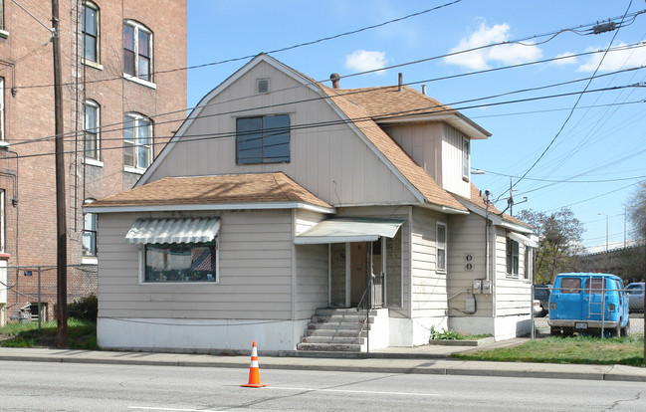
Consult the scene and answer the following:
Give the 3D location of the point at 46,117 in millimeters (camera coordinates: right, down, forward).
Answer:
(-9410, -2995, 28094)

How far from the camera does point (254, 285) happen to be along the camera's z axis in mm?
20047

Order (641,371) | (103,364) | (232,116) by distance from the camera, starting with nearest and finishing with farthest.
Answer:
(641,371) < (103,364) < (232,116)

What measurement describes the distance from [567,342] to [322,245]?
6.66 m

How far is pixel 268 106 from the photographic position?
22516 mm

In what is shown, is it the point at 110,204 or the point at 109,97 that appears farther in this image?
the point at 109,97

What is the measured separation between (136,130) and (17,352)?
1388 centimetres

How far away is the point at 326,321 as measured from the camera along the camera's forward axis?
67.8 feet

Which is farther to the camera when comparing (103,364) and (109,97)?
(109,97)

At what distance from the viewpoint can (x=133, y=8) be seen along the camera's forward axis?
3256cm

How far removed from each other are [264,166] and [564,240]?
4488 cm

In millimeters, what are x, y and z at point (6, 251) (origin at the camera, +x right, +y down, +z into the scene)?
(-10033, 1436, 26188)

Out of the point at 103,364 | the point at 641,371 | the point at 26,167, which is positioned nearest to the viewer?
the point at 641,371

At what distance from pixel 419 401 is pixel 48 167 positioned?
20.1 metres

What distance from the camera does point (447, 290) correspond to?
77.7 feet

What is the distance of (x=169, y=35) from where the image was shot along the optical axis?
34625 mm

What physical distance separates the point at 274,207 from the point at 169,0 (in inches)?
717

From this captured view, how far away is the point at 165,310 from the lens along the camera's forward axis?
2075 cm

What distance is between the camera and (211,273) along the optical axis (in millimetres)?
20531

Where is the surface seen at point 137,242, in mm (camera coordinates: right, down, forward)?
(-4559, 895, 20344)

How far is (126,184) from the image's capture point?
31641 mm

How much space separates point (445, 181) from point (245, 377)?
11.0 meters
